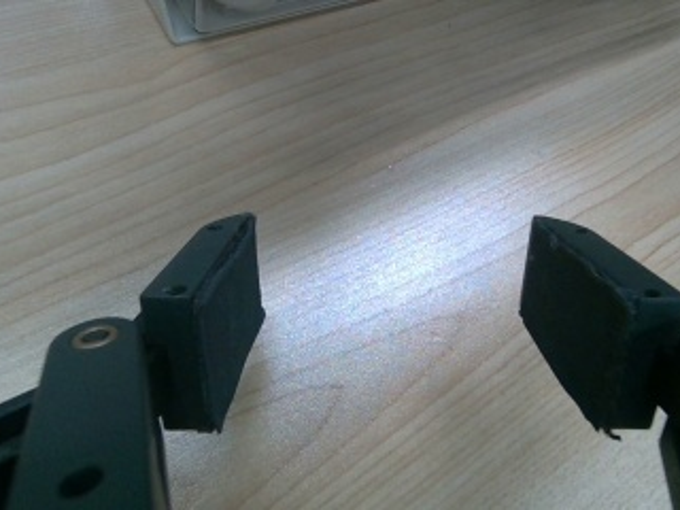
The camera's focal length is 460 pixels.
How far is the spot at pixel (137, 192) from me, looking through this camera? From the lens, the spot at pixel (137, 192) is about 13.7 cm away.
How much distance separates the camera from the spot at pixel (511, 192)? The spot at pixel (511, 192) lies at roughly 15.1 cm from the camera.
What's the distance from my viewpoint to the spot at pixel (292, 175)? The depth of the spot at pixel (292, 175) is 14.6 cm.
